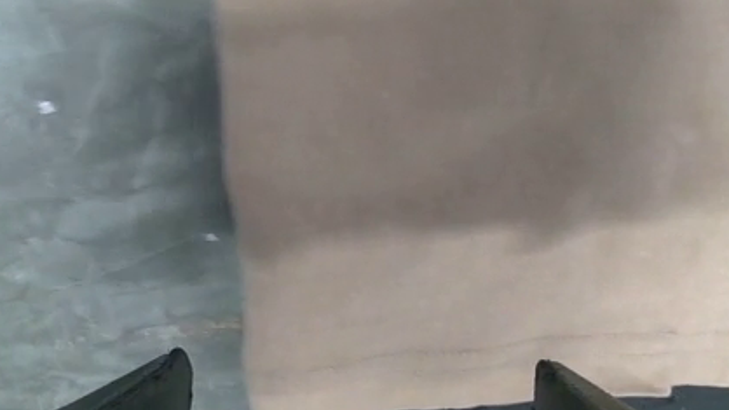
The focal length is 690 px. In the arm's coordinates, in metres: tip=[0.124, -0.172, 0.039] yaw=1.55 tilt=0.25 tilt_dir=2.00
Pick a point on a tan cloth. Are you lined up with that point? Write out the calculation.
Tan cloth: at (607, 121)
Going straight down, the gripper lands at: (333, 268)
Gap right in the picture ≈ 0.065 m
Gap up in the picture ≈ 0.035 m
Picture right, in the arm's axes = (cos(yaw), sin(yaw)) = (cos(1.55), sin(1.55)) = (0.021, 1.000)
Picture up, in the arm's axes = (-sin(yaw), cos(yaw)) = (-1.000, 0.021)
Move = gap right · picture right + gap up · picture up = 0.065 · (0.021, 1.000) + 0.035 · (-1.000, 0.021) = (-0.034, 0.066) m
Target = tip + move = (0.124, -0.172) + (-0.034, 0.066) = (0.090, -0.106) m
Distance to move = √((-0.034)² + 0.066²) = 0.074 m
Lined up (within 0.02 m)? 0.074 ≥ 0.02, so no
